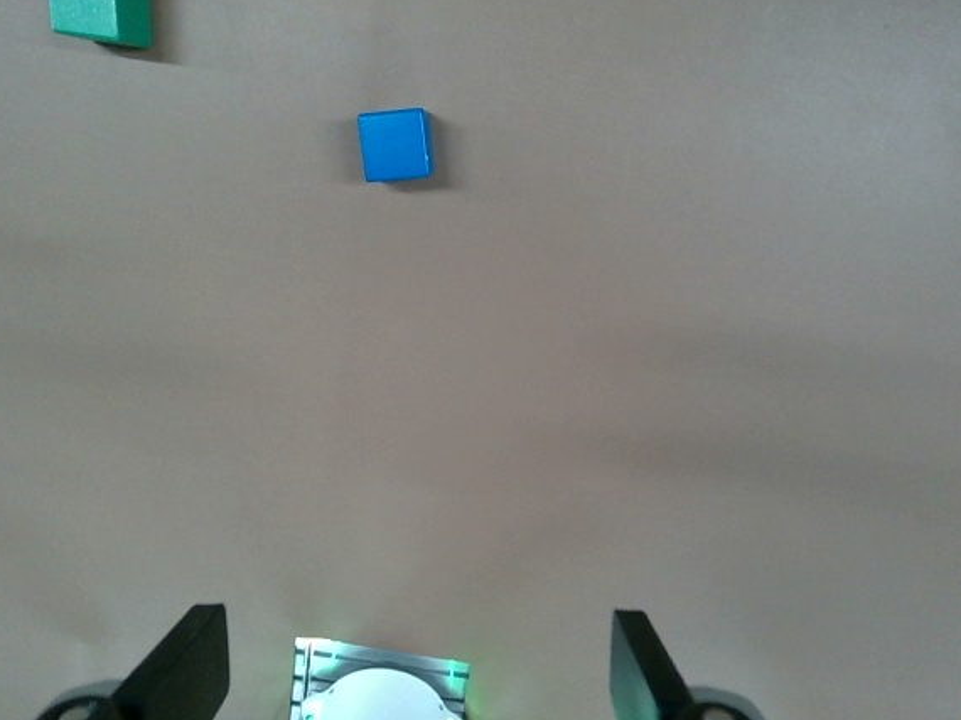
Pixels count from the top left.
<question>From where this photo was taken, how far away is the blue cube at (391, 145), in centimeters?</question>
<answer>49.4 cm</answer>
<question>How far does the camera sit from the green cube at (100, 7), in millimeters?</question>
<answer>460 mm</answer>
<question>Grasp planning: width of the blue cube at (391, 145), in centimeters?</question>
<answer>5.4 cm</answer>
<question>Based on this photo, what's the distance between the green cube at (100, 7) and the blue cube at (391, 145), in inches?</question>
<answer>8.8 in</answer>
